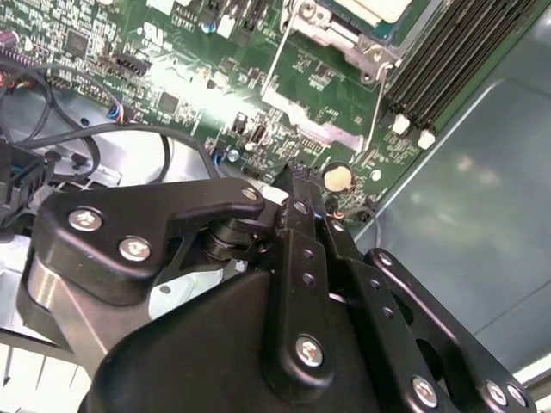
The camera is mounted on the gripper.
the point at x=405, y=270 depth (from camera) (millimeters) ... 119
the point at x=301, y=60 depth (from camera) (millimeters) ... 200
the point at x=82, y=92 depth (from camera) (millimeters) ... 211
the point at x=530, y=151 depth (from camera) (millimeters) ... 160
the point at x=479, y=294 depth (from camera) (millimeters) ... 152
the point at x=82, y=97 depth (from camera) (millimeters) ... 224
